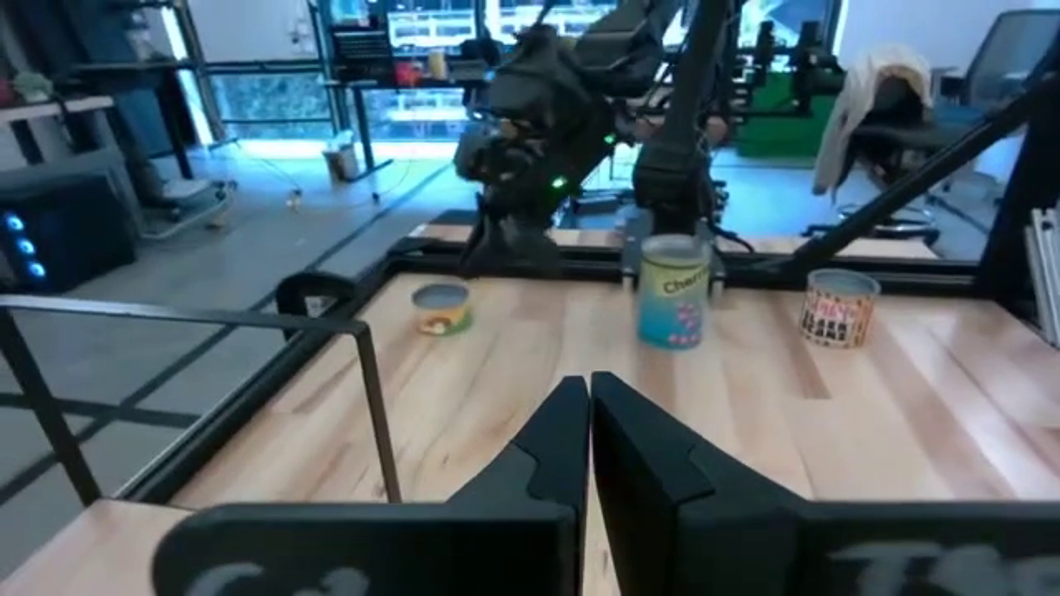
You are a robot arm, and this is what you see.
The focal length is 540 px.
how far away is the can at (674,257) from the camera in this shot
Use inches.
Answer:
About 19.6 in.
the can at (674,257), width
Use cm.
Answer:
About 6.3 cm.
